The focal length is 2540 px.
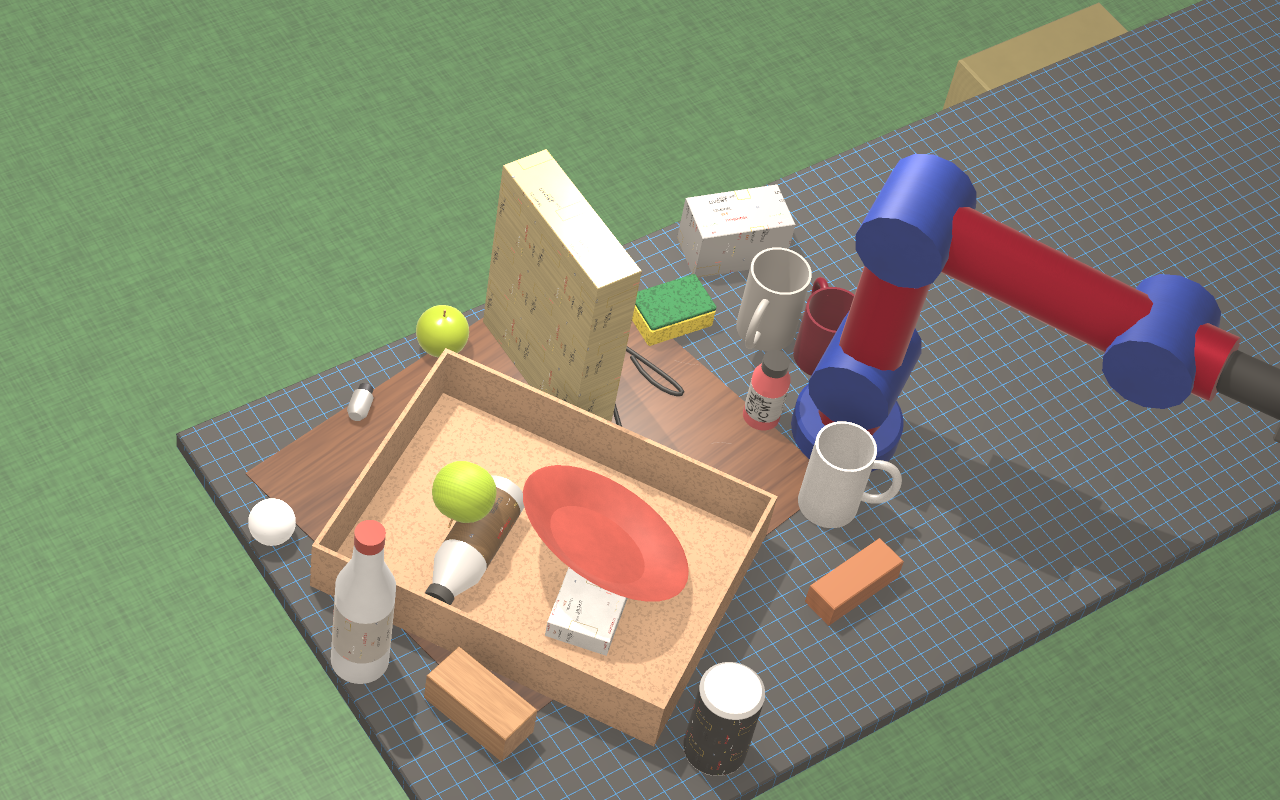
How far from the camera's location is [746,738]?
2.546 metres

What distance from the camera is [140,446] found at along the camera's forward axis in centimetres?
387.0

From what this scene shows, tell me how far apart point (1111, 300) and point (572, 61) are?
6.798ft

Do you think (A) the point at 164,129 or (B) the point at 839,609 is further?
(A) the point at 164,129

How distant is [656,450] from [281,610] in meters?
1.145

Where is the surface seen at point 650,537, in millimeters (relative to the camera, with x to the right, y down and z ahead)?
(11, 149, 2749)

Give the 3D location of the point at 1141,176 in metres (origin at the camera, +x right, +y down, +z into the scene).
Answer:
(0.631, -0.281, 3.198)

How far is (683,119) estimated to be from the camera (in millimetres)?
4439

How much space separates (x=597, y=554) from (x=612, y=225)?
164.9 cm

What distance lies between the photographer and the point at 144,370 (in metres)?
3.958

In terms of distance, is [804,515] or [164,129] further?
[164,129]

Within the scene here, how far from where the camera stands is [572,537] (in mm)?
2682

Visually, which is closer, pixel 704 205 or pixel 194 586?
pixel 704 205

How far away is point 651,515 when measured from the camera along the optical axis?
108.96 inches

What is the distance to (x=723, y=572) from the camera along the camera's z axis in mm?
2743

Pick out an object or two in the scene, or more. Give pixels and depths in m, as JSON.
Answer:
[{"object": "box", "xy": [733, 229], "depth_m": 2.956}]

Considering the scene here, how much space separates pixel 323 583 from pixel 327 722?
101.2 centimetres

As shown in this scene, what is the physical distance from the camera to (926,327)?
2999mm
